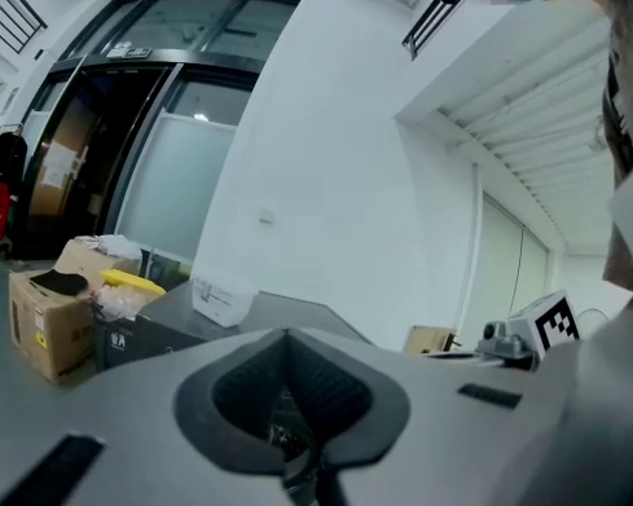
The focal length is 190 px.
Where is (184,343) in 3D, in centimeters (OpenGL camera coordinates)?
(-24.1, -17.9, -30.2)

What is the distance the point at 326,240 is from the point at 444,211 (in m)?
1.16

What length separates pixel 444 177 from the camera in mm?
1613

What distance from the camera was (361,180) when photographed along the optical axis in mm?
1359

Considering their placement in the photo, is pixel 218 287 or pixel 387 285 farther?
pixel 387 285

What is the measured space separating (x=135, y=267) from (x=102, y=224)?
0.61 meters

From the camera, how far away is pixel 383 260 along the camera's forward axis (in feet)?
4.69

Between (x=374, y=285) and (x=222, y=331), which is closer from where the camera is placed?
(x=222, y=331)

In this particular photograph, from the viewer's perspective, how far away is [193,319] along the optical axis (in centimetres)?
36.4

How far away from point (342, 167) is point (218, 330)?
50.66 inches

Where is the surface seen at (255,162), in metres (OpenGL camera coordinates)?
(-0.388, 0.597, -1.150)

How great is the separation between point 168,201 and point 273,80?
1.30 m

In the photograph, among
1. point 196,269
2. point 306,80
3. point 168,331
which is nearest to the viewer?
point 168,331

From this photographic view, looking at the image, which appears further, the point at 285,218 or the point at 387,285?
the point at 387,285

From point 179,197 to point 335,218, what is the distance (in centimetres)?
126.5

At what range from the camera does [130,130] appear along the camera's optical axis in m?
1.04

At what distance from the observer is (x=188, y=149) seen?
1.30 metres

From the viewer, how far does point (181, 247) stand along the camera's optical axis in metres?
1.33

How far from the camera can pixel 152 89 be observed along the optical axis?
1.07m

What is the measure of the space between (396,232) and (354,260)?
0.41 m

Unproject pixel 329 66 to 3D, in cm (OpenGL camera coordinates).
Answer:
(17.9, 158.4, -126.3)

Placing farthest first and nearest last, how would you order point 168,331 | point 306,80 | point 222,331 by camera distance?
point 306,80 > point 222,331 > point 168,331

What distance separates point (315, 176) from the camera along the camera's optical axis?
1264 millimetres
